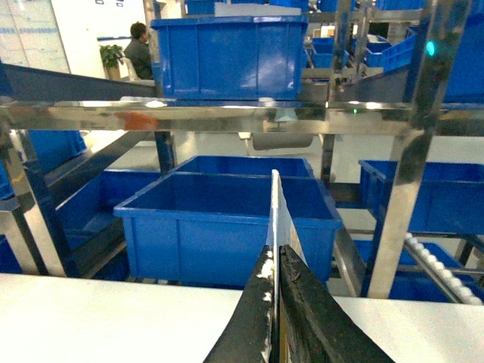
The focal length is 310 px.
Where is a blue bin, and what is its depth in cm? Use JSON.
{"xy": [231, 57], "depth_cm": 67.4}
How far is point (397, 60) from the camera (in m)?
0.886
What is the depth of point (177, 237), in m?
0.635
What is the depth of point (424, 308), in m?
0.533
